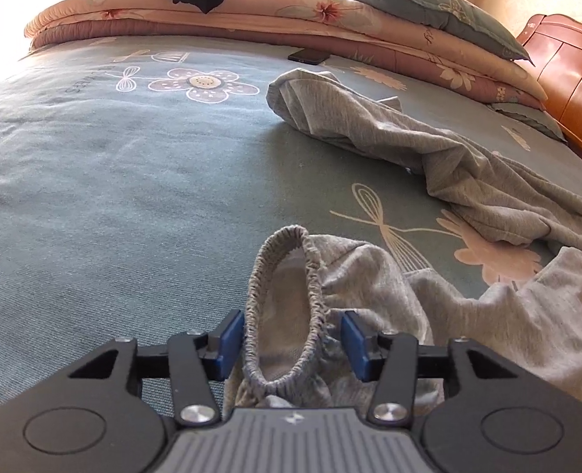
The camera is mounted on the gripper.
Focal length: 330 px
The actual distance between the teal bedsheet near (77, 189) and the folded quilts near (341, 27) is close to 89.0cm.
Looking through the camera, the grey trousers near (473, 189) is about 33.7cm away.
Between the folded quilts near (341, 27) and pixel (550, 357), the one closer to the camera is pixel (550, 357).
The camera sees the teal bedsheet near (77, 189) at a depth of 24.6cm.
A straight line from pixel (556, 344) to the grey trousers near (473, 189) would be 20.3cm long.
